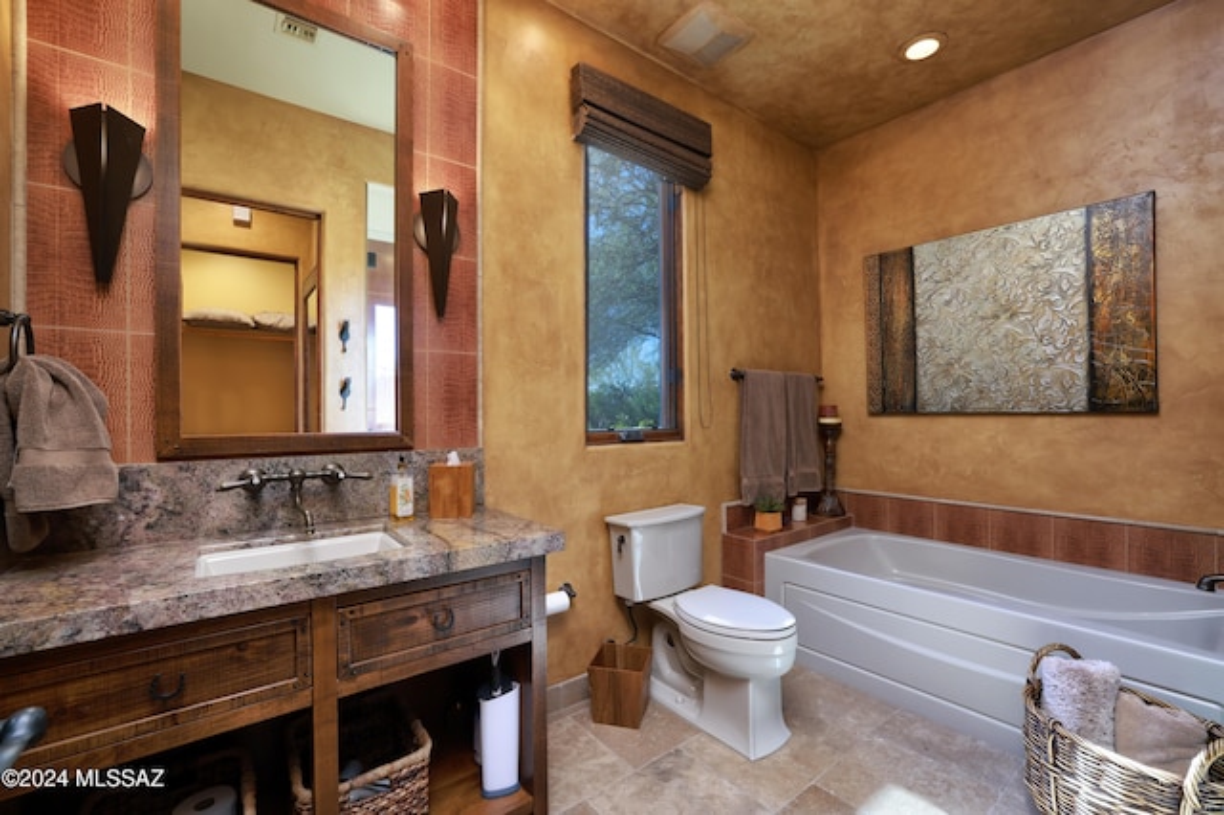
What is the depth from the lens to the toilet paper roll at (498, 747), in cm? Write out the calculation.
Edge pixels: (499, 689), (498, 797)
Real size across the line of sight ≈ 30.1 cm
Size in pixels = √((499 − 498)² + (797 − 689)²) = 108 px
Focal length ≈ 540 px
Depth = focal length × real size / size in pixels = 540 × 30.1 / 108 = 150.5 cm
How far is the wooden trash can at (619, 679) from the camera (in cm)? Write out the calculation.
Edge pixels: (619, 642), (619, 726)
Real size across the line of sight ≈ 32.1 cm
Size in pixels = 726 − 642 = 84 px
Depth = focal length × real size / size in pixels = 540 × 32.1 / 84 = 206.4 cm
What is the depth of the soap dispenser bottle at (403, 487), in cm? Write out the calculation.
Edge pixels: (402, 455), (402, 519)
Real size across the line of sight ≈ 19.7 cm
Size in pixels = 519 − 455 = 64 px
Depth = focal length × real size / size in pixels = 540 × 19.7 / 64 = 166.2 cm
